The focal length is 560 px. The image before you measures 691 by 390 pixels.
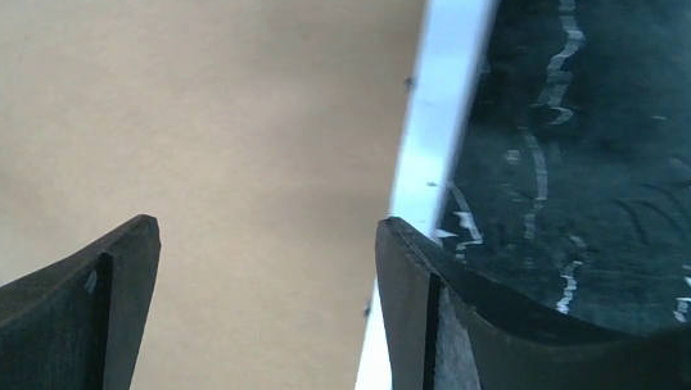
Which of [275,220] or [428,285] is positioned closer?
[428,285]

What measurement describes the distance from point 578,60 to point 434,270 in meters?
0.087

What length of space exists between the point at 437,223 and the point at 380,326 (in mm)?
59

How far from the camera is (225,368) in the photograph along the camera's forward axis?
308mm

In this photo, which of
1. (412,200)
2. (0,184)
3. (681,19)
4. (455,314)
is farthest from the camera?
(0,184)

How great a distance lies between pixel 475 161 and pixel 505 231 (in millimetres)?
28

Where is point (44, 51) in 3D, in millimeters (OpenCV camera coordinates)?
(-133, -63, 231)

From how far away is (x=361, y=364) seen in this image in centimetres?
25.3

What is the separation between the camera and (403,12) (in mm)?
160

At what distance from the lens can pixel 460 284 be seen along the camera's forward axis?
97 millimetres

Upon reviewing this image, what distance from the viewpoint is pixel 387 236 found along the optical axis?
0.435 feet

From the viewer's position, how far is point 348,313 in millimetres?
240

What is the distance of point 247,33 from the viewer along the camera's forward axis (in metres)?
0.185

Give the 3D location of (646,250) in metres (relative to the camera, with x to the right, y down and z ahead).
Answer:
(0.091, 0.017, 0.180)

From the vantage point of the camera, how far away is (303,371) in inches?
10.89

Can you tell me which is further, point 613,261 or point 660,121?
point 613,261

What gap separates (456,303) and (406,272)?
27 millimetres

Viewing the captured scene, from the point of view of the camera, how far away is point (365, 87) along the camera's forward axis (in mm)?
179

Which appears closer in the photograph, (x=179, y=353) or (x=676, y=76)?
(x=676, y=76)

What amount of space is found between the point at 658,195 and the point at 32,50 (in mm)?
247

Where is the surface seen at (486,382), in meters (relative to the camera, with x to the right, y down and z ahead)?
(0.017, 0.023, 0.072)

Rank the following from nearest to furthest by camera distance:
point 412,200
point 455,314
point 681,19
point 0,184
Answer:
point 455,314 < point 681,19 < point 412,200 < point 0,184

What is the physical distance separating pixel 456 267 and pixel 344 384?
0.587ft
